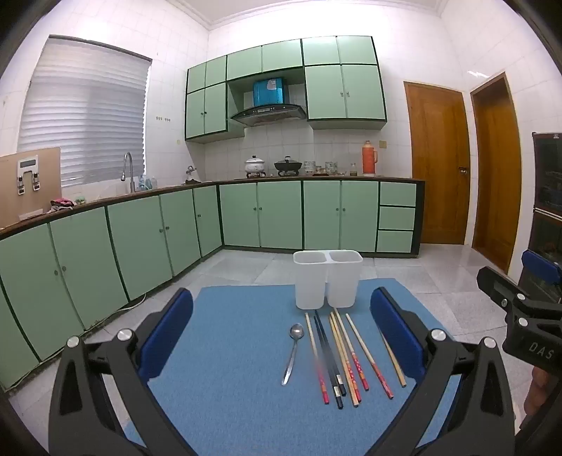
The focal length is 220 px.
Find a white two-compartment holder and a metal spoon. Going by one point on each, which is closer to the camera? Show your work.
White two-compartment holder: at (338, 268), depth ≈ 44.2 cm
Metal spoon: at (297, 331), depth ≈ 39.7 cm
Comparison: 39.7 < 44.2
Answer: metal spoon
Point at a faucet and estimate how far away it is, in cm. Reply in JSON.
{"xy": [131, 168], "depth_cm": 151.9}
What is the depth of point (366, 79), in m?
1.640
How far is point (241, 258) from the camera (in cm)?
215.0
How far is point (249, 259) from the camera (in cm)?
214.1
